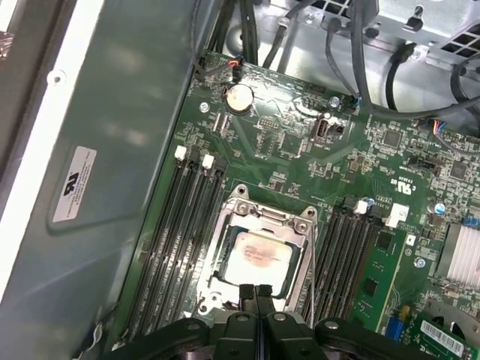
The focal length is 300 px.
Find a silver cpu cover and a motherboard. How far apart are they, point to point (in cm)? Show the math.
Silver cpu cover: pixel (262, 244), depth ~ 21.8 cm
Motherboard: pixel (301, 194), depth ~ 22.8 cm
Gap across the image ~ 4.7 cm
Depth gap = 22.8 - 21.8 = 1.0 cm
Straight-line distance = sqrt(gap across the image**2 + depth gap**2) = sqrt(4.7**2 + 1.0**2) = 4.8 cm
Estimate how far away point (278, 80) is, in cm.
23.0
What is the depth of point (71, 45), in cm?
7.9
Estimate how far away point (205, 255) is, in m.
0.22
